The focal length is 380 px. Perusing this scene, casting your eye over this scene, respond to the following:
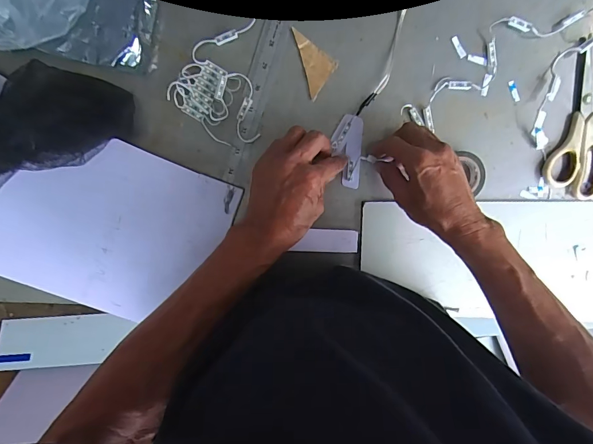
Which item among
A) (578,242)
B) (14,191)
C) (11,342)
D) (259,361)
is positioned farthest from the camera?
(11,342)

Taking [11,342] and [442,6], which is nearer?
[442,6]

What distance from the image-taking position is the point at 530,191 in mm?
460

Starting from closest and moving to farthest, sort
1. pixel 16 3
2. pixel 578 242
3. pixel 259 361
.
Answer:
pixel 259 361
pixel 16 3
pixel 578 242

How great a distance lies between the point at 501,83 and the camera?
44.0 cm

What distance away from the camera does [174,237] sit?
45.7cm

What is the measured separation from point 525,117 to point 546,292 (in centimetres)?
23.2

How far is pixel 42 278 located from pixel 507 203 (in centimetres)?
57.1

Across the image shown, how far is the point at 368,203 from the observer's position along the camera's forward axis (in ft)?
1.500

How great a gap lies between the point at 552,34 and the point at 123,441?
59.9 centimetres

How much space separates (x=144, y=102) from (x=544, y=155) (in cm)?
48.2

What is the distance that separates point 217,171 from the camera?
44.7 centimetres

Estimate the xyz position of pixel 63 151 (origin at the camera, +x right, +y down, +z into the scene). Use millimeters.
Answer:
(-241, -73, 405)

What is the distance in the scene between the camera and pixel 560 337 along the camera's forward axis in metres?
0.307

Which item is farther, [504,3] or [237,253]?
[504,3]

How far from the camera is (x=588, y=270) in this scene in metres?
0.475

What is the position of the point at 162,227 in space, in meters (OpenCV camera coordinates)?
(-0.157, 0.006, 0.454)

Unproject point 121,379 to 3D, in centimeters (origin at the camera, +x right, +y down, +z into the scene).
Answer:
(-14.3, 12.9, 31.6)

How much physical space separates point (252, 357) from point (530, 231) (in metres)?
0.386

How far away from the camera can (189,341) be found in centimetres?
32.8

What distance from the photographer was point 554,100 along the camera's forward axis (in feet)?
1.461

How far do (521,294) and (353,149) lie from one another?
9.20 inches

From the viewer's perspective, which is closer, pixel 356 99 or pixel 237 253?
pixel 237 253
